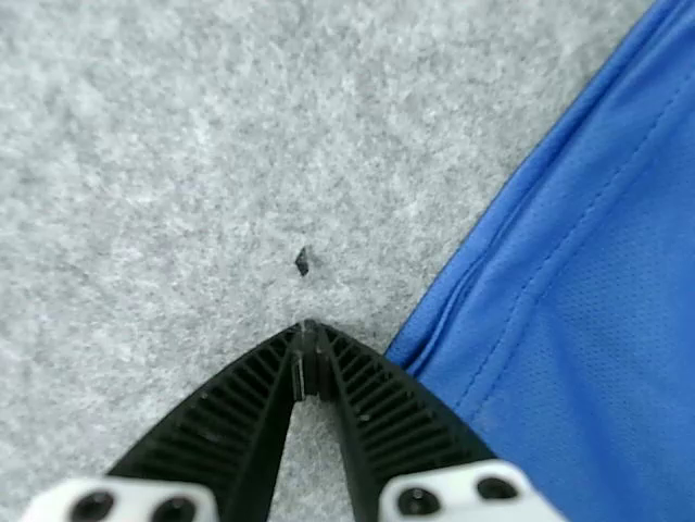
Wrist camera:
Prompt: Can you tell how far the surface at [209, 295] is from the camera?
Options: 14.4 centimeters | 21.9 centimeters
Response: 14.4 centimeters

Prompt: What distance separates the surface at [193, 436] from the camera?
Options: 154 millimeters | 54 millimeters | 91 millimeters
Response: 91 millimeters

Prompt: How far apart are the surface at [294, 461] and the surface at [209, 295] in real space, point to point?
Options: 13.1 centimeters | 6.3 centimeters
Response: 6.3 centimeters

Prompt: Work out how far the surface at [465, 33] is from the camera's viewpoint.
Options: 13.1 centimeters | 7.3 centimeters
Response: 13.1 centimeters

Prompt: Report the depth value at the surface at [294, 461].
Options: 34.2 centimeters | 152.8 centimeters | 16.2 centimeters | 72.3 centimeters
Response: 16.2 centimeters

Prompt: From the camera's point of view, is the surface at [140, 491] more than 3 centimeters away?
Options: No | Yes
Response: Yes

